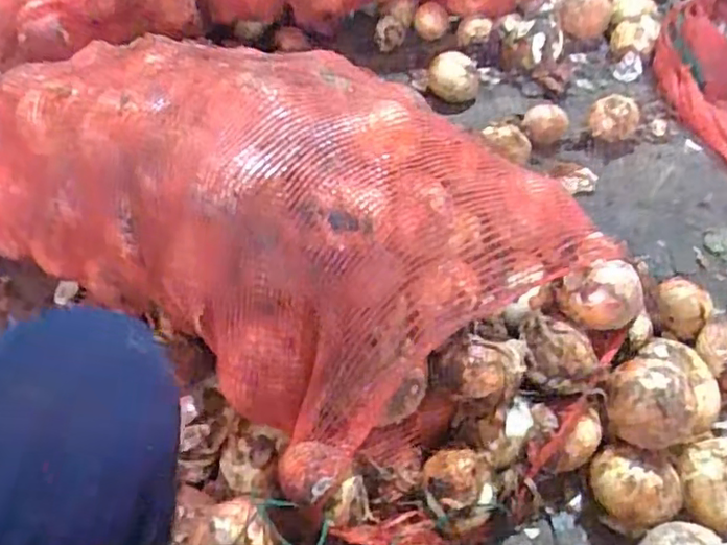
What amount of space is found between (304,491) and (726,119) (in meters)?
0.932

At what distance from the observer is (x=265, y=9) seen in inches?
48.43

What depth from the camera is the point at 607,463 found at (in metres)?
0.623

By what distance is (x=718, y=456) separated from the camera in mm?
618

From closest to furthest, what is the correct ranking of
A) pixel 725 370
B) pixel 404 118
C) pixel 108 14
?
pixel 404 118 < pixel 725 370 < pixel 108 14

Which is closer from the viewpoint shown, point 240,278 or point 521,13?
point 240,278

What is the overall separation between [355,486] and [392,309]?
0.157m

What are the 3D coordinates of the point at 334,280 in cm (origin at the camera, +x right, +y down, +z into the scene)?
(-2.5, 0.7, 56.7)

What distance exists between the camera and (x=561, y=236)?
0.657 m

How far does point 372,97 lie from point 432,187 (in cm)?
12.6

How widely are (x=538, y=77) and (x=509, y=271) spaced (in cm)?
66.1

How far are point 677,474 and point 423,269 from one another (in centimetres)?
31.9

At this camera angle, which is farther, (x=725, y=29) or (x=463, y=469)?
(x=725, y=29)

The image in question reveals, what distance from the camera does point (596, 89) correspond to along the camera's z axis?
118.9cm

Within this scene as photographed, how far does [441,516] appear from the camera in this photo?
581 millimetres

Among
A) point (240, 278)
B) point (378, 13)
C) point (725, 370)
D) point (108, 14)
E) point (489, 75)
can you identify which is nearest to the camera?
point (240, 278)

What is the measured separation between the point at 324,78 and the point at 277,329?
27.7cm

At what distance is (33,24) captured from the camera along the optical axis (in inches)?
35.06

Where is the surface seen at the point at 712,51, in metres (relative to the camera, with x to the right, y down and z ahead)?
(0.670, -0.423, 1.211)

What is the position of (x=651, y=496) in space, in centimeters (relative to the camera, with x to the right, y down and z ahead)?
(27.0, 21.0, 59.6)

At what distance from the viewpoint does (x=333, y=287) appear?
0.569 m

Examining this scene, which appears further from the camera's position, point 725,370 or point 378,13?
point 378,13

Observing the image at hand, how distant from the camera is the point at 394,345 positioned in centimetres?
58.6
